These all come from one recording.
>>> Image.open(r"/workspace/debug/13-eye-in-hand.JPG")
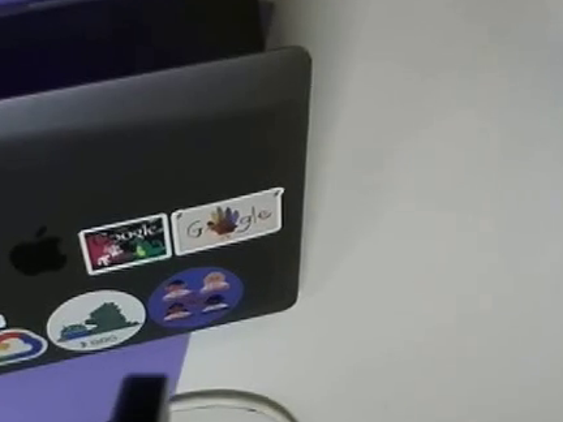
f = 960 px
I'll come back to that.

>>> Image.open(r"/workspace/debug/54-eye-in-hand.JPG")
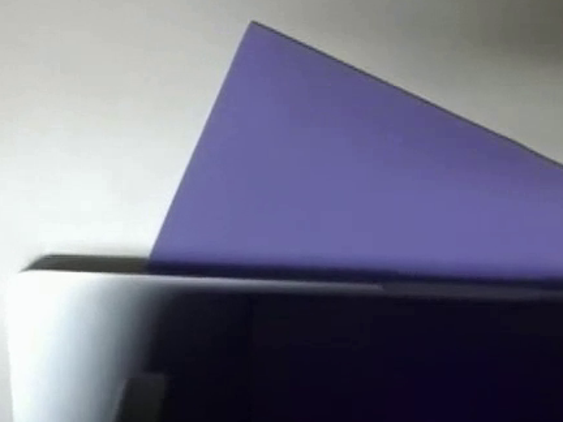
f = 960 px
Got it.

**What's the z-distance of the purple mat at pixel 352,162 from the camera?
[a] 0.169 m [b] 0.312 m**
[b] 0.312 m

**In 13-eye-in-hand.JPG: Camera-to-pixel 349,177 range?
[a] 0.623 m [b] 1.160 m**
[a] 0.623 m

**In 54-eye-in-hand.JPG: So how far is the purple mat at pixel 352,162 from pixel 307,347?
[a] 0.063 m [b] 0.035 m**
[a] 0.063 m

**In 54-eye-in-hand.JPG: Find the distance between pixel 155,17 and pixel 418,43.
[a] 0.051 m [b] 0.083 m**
[b] 0.083 m

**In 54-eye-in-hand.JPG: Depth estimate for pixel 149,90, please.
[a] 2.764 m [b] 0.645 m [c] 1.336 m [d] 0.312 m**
[d] 0.312 m

